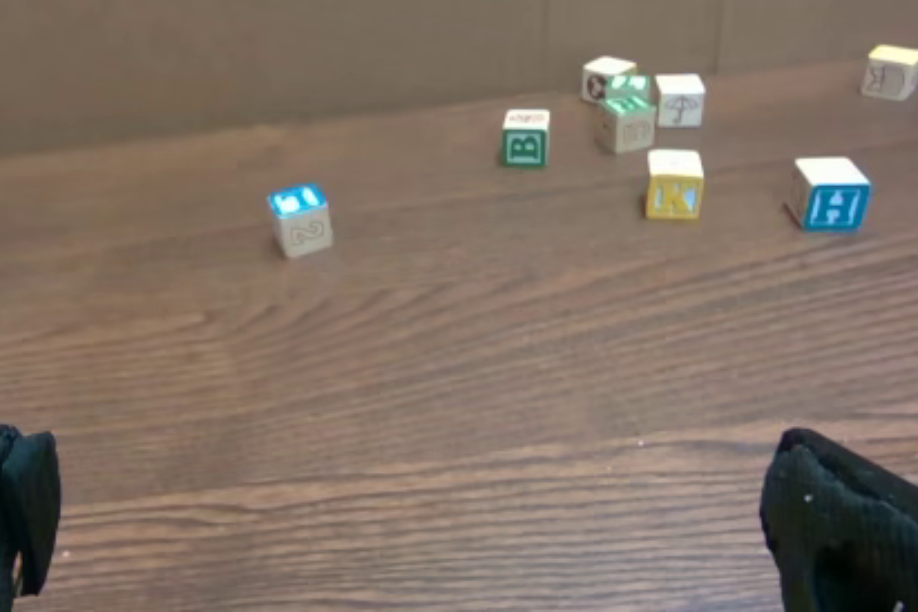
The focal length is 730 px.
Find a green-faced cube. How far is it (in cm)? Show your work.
Location: (526, 121)
Edges: (526, 110), (526, 166)
Size in pixels = 166 - 110 = 56 px
Actual size ~ 3.9 cm
Distance from the camera = focal length * actual size / size in pixels = 730 * 3.9 / 56 = 50.8 cm
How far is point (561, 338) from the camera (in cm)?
35.6
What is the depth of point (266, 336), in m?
0.38
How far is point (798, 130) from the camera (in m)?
0.52
